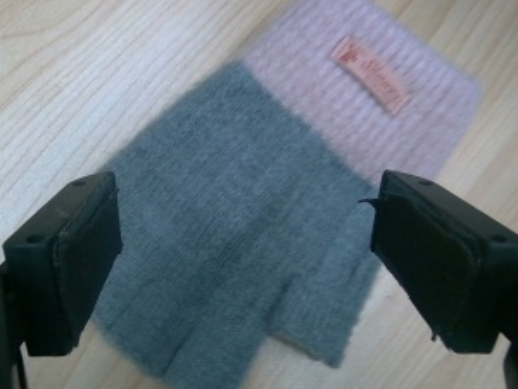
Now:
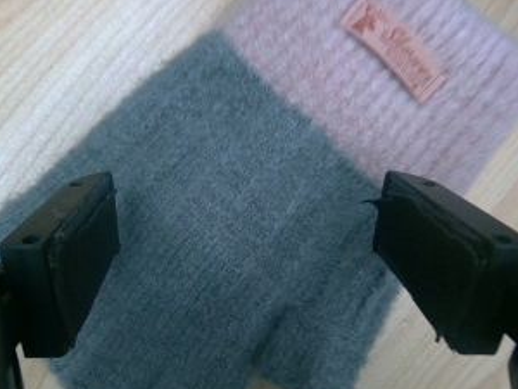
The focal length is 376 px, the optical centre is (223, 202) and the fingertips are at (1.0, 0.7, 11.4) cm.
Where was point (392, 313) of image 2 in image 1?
[377, 282]
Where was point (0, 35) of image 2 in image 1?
[59, 62]
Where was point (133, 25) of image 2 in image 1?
[166, 56]
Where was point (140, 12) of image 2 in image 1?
[171, 47]
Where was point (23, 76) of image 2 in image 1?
[77, 94]
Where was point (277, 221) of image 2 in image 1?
[285, 205]
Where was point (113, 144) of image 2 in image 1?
[156, 145]
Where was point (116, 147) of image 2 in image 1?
[159, 148]
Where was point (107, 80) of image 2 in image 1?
[144, 99]
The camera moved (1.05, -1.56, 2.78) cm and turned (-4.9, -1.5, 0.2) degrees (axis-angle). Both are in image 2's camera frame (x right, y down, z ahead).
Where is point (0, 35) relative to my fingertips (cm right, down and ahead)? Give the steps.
Match in image 1: (59, 62)
Lens distortion: small
Without the rotation = (59, 62) rotated by (4.9, 1.5, -0.2) degrees = (64, 27)
Parallax in x = 64 - 0 = 64 px
Pixels from centre = 64 - 223 = -159 px
Depth = (focal length * move right - pixels from centre * move ahead) / parallax = (376 * 1.05 - (-159) * 2.78) / 64 = (394.8 - (-442.02)) / 64 = 836.82 / 64 = 13.1 cm
Right of the camera = (x - centre x) * depth / focal length = (0 - 223) * 13.1 / 376 = -7.8 cm
Down from the camera = (y - centre y) * depth / focal length = (35 - 202) * 13.1 / 376 = -5.8 cm
From the fingertips = (right, down, depth) - fingertips = (-7.8, -5.8, 13.1) - (1.0, 0.7, 11.4) = (-8.8, -6.5, 1.7) cm
Is that point where the fingertips would close? no
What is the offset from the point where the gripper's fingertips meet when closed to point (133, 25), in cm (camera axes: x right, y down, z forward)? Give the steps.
Match in image 1: (166, 56)
Lens distortion: small
Without the rotation = (166, 56) rotated by (4.9, 1.5, -0.2) degrees = (173, 18)
Parallax in x = 173 - 133 = 40 px
Pixels from centre = 173 - 223 = -50 px
Depth = (focal length * move right - pixels from centre * move ahead) / parallax = (376 * 1.05 - (-50) * 2.78) / 40 = (394.8 - (-139)) / 40 = 533.8 / 40 = 13.3 cm
Right of the camera = (x - centre x) * depth / focal length = (133 - 223) * 13.3 / 376 = -3.2 cm
Down from the camera = (y - centre y) * depth / focal length = (25 - 202) * 13.3 / 376 = -6.3 cm
From the fingertips = (right, down, depth) - fingertips = (-3.2, -6.3, 13.3) - (1.0, 0.7, 11.4) = (-4.2, -7.0, 1.9) cm
Is that point where the fingertips would close? no
